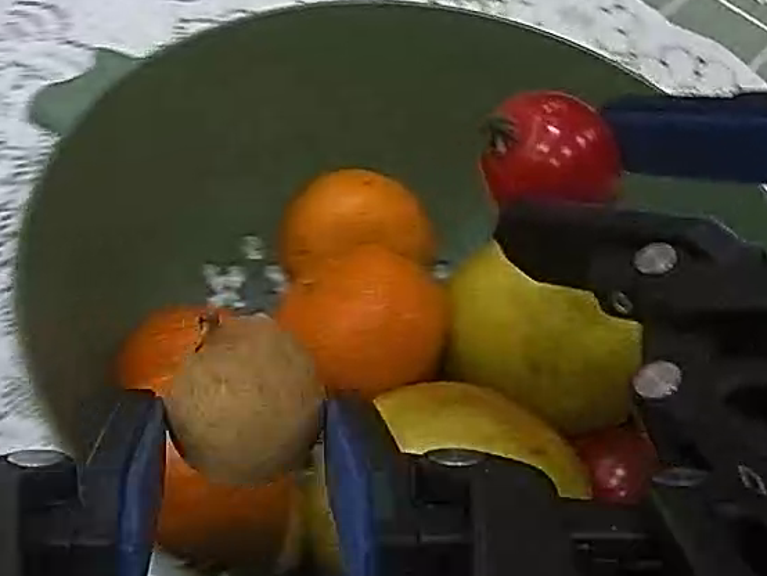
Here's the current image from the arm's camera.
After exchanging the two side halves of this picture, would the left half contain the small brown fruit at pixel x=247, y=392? no
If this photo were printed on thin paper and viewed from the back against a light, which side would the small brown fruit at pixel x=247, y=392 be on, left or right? right
